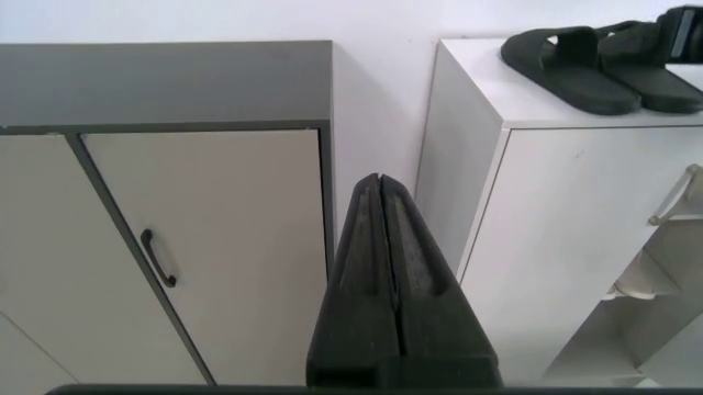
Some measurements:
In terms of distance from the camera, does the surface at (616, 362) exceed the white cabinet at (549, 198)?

yes

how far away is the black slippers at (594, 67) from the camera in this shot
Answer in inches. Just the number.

17.3

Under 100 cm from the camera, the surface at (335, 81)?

yes

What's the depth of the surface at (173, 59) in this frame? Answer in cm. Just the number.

49.7

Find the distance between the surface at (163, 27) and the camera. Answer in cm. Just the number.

54.0

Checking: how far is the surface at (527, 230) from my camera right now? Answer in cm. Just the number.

47.6

